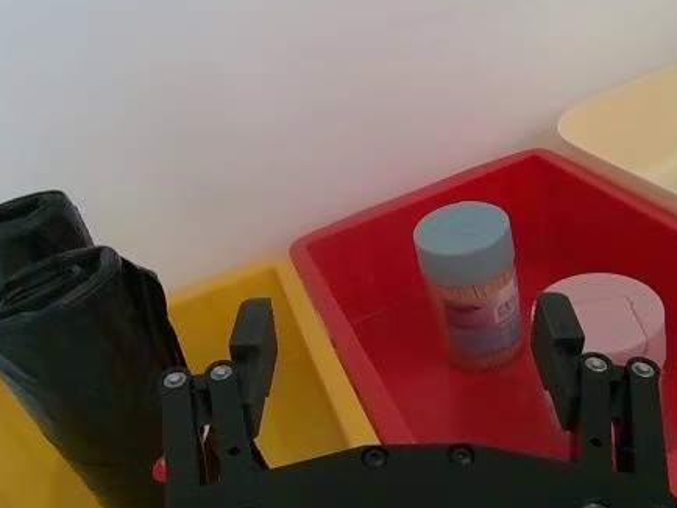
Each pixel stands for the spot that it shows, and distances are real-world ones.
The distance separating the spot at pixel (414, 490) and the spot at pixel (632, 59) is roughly forty-four centimetres.
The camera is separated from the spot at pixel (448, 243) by thirty centimetres.
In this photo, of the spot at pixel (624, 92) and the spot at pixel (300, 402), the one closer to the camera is the spot at pixel (300, 402).
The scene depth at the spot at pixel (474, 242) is thirty centimetres.
